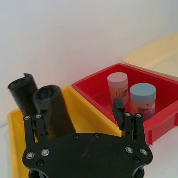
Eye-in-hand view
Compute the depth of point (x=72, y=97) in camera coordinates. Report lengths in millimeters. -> 381 millimeters.
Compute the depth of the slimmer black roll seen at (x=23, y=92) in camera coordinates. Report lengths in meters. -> 0.233 meters.
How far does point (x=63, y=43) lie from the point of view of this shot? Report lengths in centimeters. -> 42.3 centimeters.
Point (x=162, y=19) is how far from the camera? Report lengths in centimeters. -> 61.1 centimeters.
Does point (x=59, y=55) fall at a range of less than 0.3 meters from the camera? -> No.
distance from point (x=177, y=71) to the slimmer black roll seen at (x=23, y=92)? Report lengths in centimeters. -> 50.4 centimeters.
